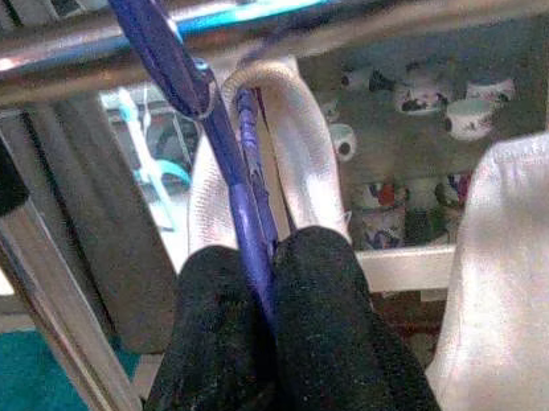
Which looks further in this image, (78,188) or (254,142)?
(78,188)

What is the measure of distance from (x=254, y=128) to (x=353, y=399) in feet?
0.29

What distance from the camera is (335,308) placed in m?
0.07

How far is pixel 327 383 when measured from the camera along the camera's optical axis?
6.3 centimetres

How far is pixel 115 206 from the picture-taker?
1015mm

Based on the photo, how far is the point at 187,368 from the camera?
64mm

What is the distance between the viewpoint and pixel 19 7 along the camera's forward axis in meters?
0.80

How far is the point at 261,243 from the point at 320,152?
67mm

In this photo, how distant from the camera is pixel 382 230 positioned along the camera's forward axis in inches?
30.10

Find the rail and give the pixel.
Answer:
(340,8)

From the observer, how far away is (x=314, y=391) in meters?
0.06

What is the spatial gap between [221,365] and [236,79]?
0.09m

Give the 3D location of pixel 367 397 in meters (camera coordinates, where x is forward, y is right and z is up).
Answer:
(0.061, 0.010, -0.022)

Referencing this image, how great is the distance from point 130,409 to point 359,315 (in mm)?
345

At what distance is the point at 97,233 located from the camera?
1.03 meters

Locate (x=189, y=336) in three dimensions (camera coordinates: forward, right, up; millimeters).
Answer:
(69, -11, -17)
